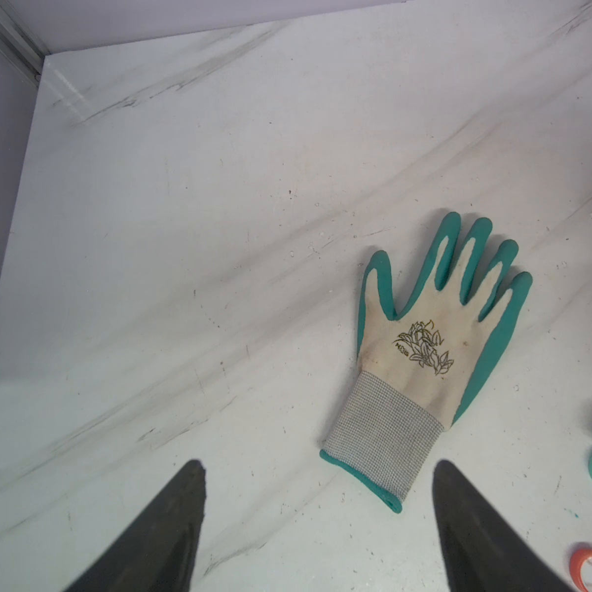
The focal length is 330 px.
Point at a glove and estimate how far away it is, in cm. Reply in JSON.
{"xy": [430, 350], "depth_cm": 26.8}
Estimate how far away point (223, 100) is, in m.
0.37
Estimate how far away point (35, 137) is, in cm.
37.8
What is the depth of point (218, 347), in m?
0.29
